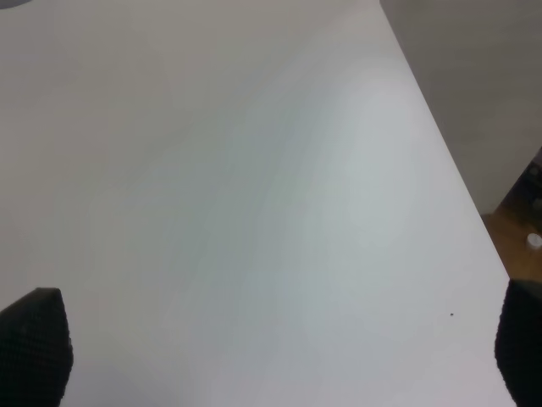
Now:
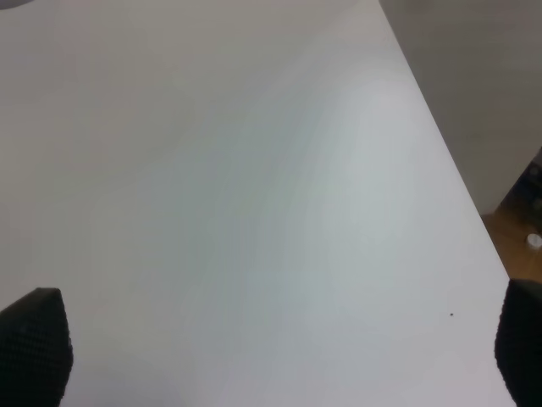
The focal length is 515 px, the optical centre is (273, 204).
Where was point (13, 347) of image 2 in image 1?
on the gripper
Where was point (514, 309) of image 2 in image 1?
on the gripper
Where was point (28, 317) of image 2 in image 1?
on the gripper
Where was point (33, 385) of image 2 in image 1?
on the gripper
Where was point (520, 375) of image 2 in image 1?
on the gripper
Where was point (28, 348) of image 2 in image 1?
on the gripper
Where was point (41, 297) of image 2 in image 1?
on the gripper
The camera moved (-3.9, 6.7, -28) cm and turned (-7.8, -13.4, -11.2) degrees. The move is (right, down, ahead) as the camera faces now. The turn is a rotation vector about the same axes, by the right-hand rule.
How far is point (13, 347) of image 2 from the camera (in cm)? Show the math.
Same point in image 1: it moves with the camera, so can't triangulate
Depth by eye ≈ 9.5 cm
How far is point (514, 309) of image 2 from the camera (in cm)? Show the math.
Same point in image 1: it moves with the camera, so can't triangulate
Depth by eye ≈ 11.5 cm
